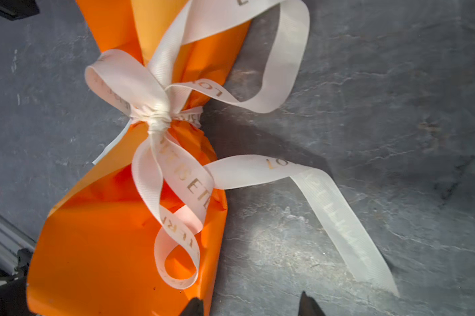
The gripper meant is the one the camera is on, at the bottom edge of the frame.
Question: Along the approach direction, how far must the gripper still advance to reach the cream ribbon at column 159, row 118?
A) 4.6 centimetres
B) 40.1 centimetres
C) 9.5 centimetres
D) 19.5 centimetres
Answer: C)

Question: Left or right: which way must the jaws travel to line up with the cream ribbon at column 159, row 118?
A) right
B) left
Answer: B)

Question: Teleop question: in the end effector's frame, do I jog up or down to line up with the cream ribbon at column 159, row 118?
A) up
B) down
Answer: A)

